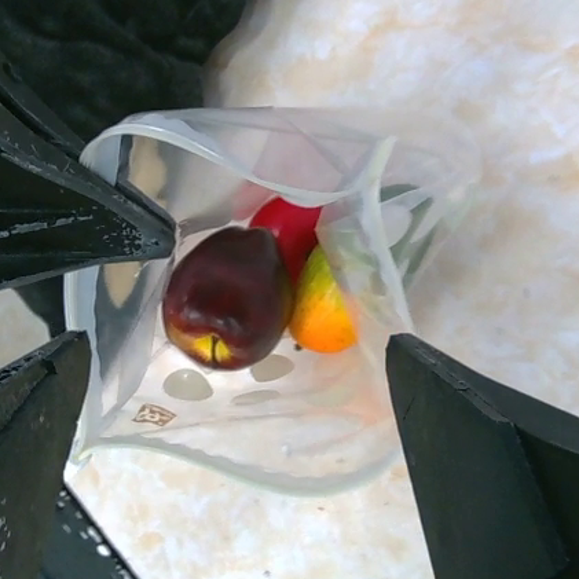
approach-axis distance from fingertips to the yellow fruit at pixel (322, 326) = 10 centimeters
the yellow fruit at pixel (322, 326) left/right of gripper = Right
